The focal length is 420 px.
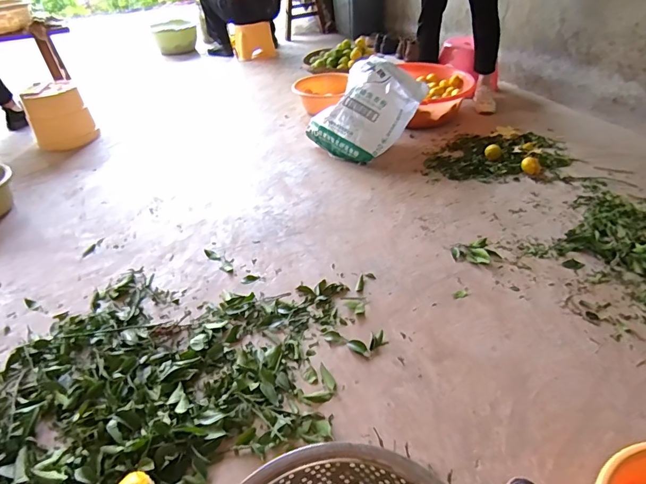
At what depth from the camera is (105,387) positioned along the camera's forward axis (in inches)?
36.02

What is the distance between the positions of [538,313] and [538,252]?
238 millimetres

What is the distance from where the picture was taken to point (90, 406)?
2.895 feet

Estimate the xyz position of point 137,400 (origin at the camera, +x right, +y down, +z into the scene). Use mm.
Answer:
(-389, 333, 885)

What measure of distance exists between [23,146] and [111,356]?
148.7 cm

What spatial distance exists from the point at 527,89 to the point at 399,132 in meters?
0.997

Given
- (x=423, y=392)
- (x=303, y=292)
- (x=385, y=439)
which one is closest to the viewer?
(x=385, y=439)

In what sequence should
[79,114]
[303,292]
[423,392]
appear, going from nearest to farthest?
1. [423,392]
2. [303,292]
3. [79,114]

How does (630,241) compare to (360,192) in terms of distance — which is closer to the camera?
(630,241)

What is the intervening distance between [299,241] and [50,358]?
0.700 m

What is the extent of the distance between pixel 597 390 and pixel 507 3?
1.976m

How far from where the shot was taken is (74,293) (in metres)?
1.167

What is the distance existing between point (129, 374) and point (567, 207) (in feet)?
4.400

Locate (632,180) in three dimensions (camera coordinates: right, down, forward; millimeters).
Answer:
(1051, -208, 1433)

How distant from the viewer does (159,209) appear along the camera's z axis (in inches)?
58.18

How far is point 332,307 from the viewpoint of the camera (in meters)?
1.075

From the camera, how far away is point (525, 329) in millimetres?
993

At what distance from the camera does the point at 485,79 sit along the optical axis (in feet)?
6.505

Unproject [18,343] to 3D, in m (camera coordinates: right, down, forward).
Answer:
(-0.745, 0.247, 1.033)

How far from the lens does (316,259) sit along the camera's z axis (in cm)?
122.2

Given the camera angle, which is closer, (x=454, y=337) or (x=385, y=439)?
(x=385, y=439)

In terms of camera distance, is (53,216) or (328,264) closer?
(328,264)

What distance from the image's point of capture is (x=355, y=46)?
95.57 inches
